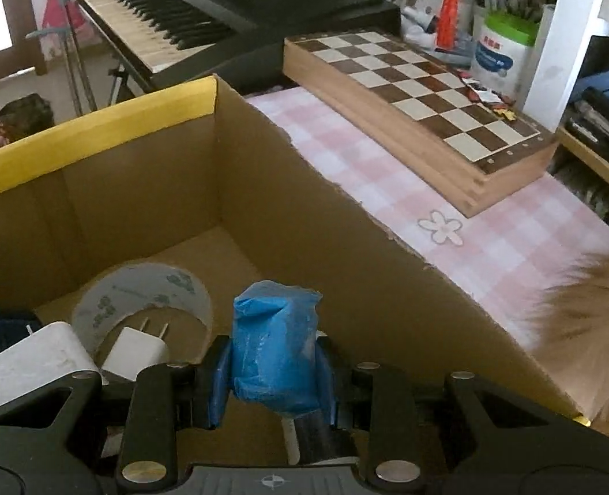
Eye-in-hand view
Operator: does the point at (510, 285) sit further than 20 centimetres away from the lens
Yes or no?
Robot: Yes.
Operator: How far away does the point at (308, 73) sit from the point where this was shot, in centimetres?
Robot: The camera is 43 centimetres from the point at (308, 73).
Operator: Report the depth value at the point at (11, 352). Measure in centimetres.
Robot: Somewhere near 11 centimetres.
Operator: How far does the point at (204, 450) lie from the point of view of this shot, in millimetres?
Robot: 197 millimetres, roughly.
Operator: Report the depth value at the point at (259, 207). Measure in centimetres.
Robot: That's 23 centimetres.
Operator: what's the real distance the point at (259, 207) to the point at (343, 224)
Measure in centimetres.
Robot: I get 7 centimetres.
